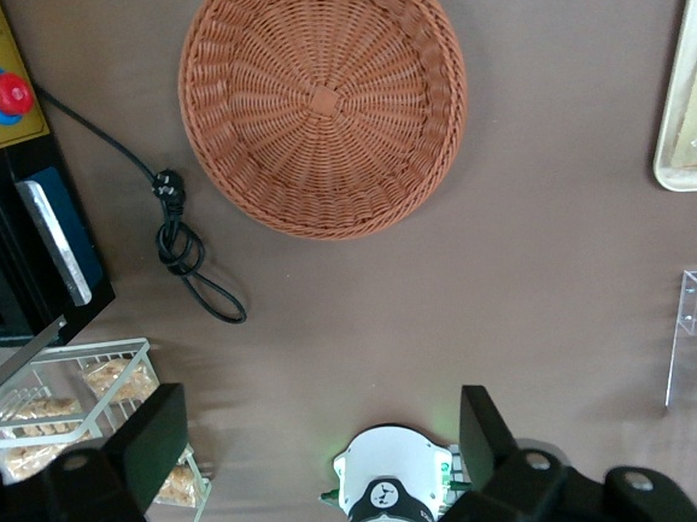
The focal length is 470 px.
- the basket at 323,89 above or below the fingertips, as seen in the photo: above
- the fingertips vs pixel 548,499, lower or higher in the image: higher
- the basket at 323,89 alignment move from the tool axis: 26 millimetres left; 158 millimetres up
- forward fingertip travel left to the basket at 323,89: 370 millimetres
